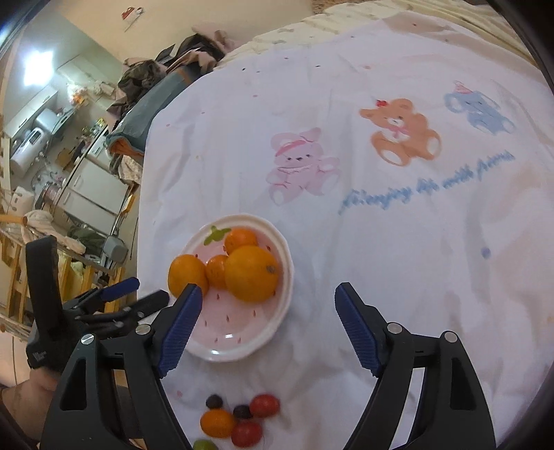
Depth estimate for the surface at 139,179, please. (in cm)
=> About 73.2cm from the camera.
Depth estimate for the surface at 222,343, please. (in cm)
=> About 23.1cm from the camera.
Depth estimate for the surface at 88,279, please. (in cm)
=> About 109.8cm from the camera.
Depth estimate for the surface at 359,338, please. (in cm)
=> About 7.8cm from the camera.
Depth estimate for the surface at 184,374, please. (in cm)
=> About 23.1cm from the camera.
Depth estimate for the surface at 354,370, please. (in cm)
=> About 15.5cm from the camera.
